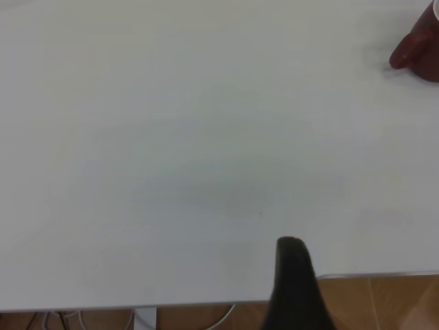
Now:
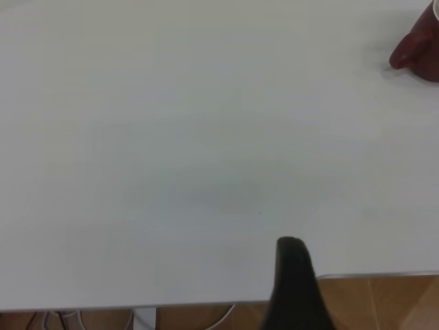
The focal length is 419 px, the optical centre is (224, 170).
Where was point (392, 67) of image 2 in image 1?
[392, 67]
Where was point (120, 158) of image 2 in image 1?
[121, 158]
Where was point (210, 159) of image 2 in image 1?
[210, 159]
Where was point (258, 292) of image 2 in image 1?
[258, 292]
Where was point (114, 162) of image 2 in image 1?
[115, 162]
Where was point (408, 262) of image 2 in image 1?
[408, 262]
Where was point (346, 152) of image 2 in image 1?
[346, 153]
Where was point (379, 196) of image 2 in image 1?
[379, 196]
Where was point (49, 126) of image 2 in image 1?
[49, 127]
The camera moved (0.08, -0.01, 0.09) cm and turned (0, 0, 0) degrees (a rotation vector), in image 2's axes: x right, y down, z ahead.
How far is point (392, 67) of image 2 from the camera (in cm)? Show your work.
Match in image 1: (392, 67)
Lens distortion: small
With the camera's turn undone = (392, 67) rotated by (0, 0, 0) degrees = (392, 67)
Disparity in x = 392 - 392 = 0 px, too small to triangulate
Depth by eye ≈ 54.9 cm
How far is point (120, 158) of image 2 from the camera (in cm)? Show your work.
Match in image 1: (121, 158)
Lens distortion: small
With the camera's turn undone = (121, 158) rotated by (0, 0, 0) degrees = (121, 158)
Disparity in x = 121 - 120 = 1 px, too small to triangulate
Depth by eye ≈ 51.0 cm
